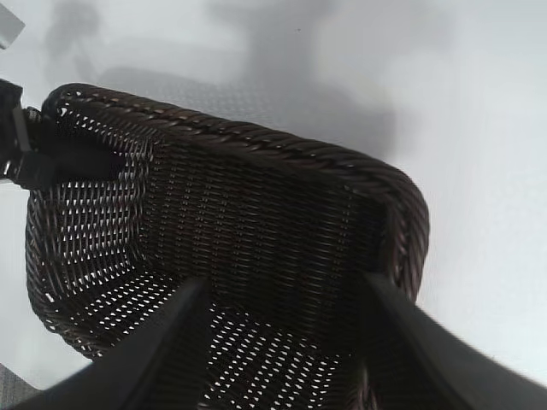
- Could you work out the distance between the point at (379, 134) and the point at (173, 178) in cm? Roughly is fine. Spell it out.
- nineteen centimetres
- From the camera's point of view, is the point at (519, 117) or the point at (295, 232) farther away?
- the point at (295, 232)
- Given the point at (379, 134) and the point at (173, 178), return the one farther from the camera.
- the point at (173, 178)
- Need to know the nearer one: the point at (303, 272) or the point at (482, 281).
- the point at (482, 281)
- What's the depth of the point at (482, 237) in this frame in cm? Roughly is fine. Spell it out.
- thirty centimetres
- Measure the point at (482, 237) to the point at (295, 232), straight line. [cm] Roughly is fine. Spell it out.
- fourteen centimetres
